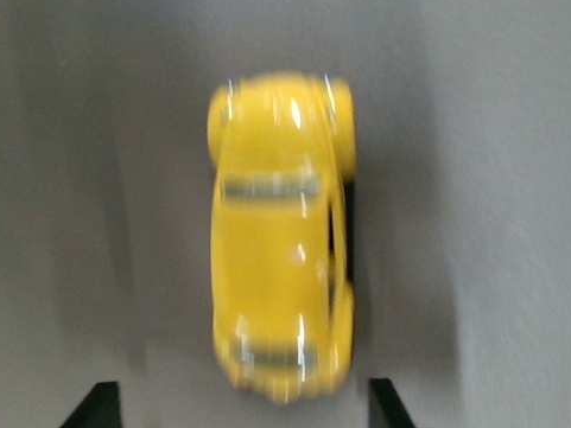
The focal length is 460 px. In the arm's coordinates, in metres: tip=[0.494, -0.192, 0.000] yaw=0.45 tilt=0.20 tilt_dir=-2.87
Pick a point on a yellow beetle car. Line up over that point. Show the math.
Yellow beetle car: at (279, 128)
Going straight down, the gripper lands at: (247, 386)
Error right in the image: about 0.019 m
Error up in the image: about 0.087 m
Image right, in the arm's axes = (cos(yaw), sin(yaw)) = (cos(0.45), sin(0.45)) = (0.900, 0.435)
Image up, in the arm's axes = (-sin(yaw), cos(yaw)) = (-0.435, 0.900)
Move = error right * image right + error up * image up = 0.019 * (0.900, 0.435) + 0.087 * (-0.435, 0.900) = (-0.021, 0.087) m
Goal = tip + move = (0.494, -0.192) + (-0.021, 0.087) = (0.473, -0.105) m
Length of the move = sqrt((-0.021)^2 + 0.087^2) = 0.089 m
Lined up to begin with (within 0.02 m)? 0.089 >= 0.02, so no
